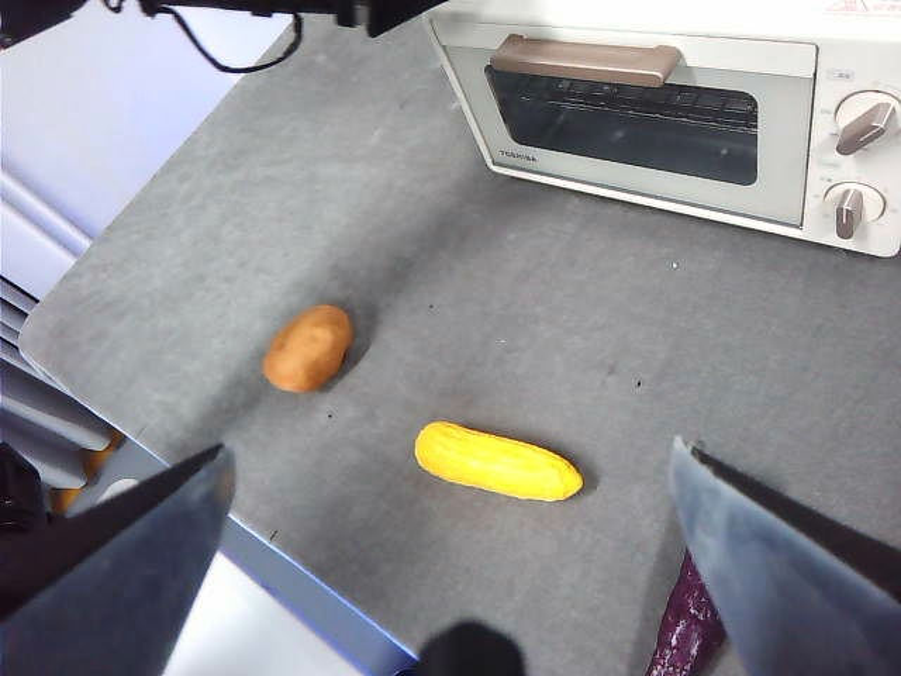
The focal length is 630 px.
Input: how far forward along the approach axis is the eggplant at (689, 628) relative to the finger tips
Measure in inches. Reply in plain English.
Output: 7 in in the pointing direction.
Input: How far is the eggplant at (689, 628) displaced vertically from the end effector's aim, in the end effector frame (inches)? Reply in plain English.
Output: Approximately 9 in down.
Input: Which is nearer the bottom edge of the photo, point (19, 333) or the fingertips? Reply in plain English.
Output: The fingertips are closer to the bottom edge than point (19, 333).
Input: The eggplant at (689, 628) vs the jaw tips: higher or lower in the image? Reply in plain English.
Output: The eggplant at (689, 628) is lower in the image.
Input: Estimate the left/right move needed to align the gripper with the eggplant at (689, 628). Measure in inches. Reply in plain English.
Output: Roughly 5 in to the right for the eggplant at (689, 628).
